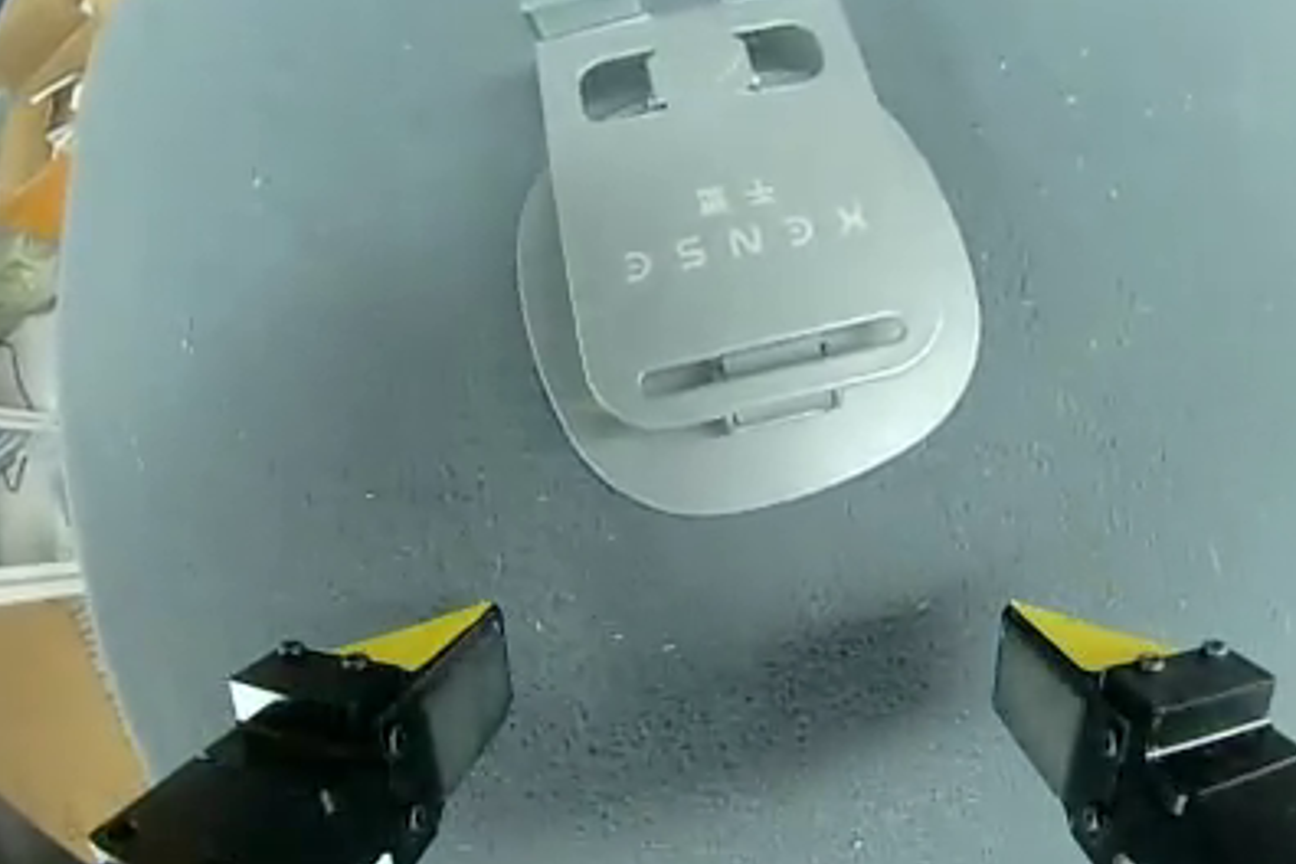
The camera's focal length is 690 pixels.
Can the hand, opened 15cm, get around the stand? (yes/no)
Yes
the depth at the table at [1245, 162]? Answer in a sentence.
The table appears at a camera distance of 13.8cm.
